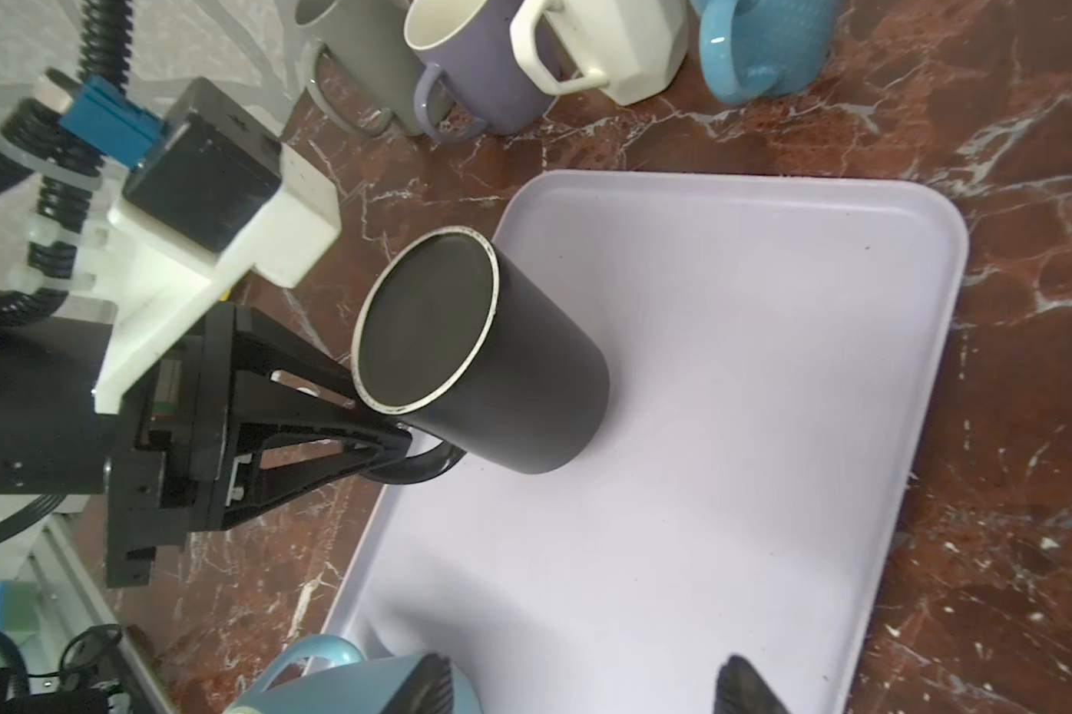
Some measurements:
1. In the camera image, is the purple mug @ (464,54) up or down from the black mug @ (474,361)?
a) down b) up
b) up
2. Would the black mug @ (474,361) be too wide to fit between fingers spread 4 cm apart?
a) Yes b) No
a) Yes
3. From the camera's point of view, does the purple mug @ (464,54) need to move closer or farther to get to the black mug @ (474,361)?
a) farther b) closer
b) closer
